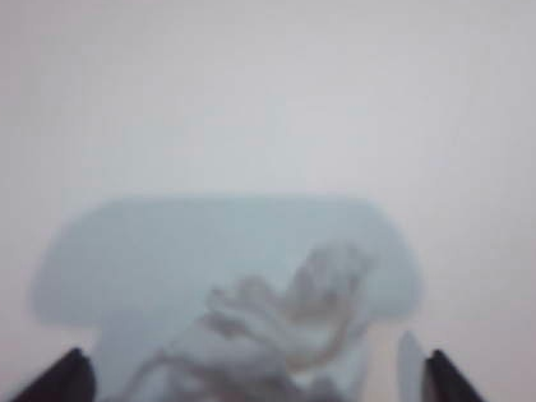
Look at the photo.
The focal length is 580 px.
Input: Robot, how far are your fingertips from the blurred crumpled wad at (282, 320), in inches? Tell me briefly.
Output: About 1.1 inches straight-line.
